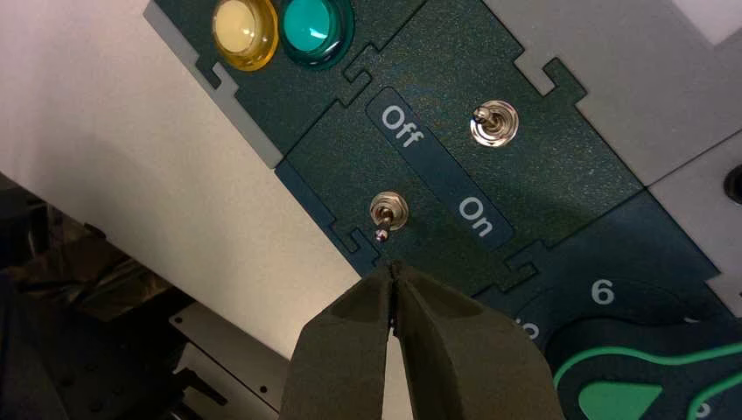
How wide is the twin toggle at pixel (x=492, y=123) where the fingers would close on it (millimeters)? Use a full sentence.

The breadth of the twin toggle at pixel (x=492, y=123) is about 18 millimeters.

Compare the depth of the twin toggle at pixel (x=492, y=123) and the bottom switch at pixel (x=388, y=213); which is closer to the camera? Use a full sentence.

Of the twin toggle at pixel (x=492, y=123) and the bottom switch at pixel (x=388, y=213), the one in front from the camera's view is the twin toggle.

